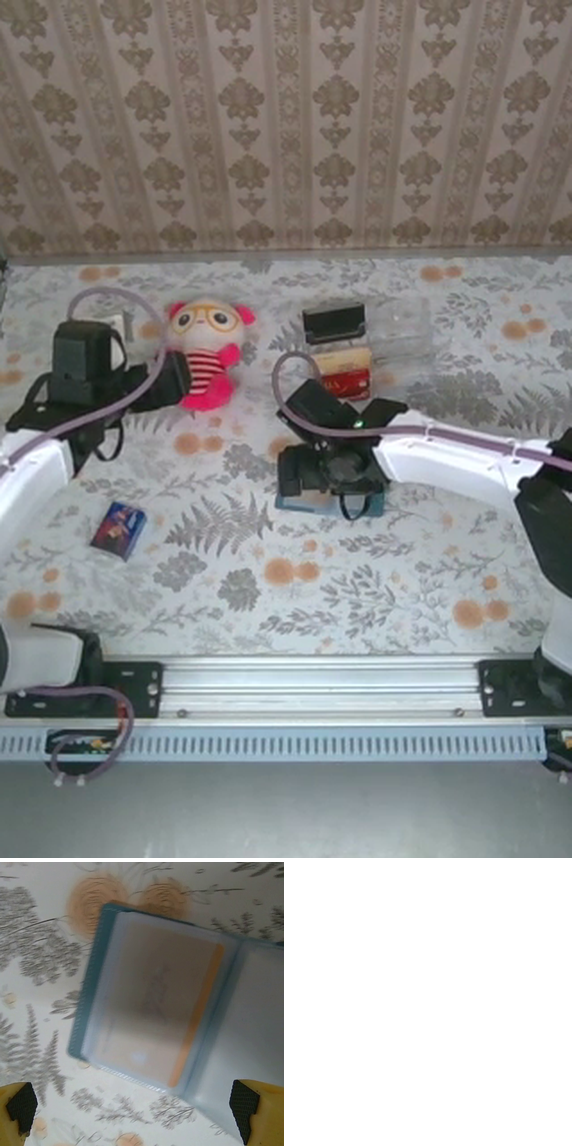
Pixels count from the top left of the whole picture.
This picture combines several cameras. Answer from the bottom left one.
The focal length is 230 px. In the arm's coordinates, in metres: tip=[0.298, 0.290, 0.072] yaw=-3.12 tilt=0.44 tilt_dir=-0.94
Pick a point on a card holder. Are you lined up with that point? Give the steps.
Card holder: pixel (176, 1015)
Going straight down, the gripper lands at: (152, 1057)
Gap right in the image ≈ 0.014 m
Gap up in the image ≈ 0.025 m
Image right, in the arm's axes = (cos(yaw), sin(yaw)) = (cos(-3.12), sin(-3.12)) = (-1.000, -0.022)
Image up, in the arm's axes = (-sin(yaw), cos(yaw)) = (0.022, -1.000)
Move = gap right · image right + gap up · image up = 0.014 · (-1.000, -0.022) + 0.025 · (0.022, -1.000) = (-0.013, -0.025) m
Goal = tip + move = (0.298, 0.290) + (-0.013, -0.025) = (0.285, 0.265) m
Length of the move = √((-0.013)² + (-0.025)²) = 0.028 m
Lined up (within 0.02 m)? 0.028 ≥ 0.02, so no
